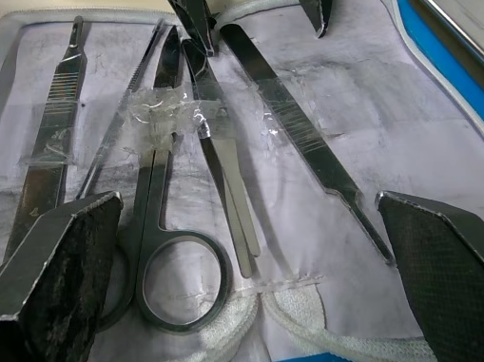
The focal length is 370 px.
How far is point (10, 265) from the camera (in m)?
0.061
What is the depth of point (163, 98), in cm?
12.6
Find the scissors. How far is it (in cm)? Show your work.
Location: (145, 237)
Edges: (125, 229), (224, 250)
Apparent size = √((224 − 125)² + (250 − 229)²) = 101 px
True size ≈ 2.7 cm
Depth = focal length × true size ÷ apparent size = 370 × 2.7 ÷ 101 = 9.9 cm
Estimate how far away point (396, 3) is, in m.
0.152
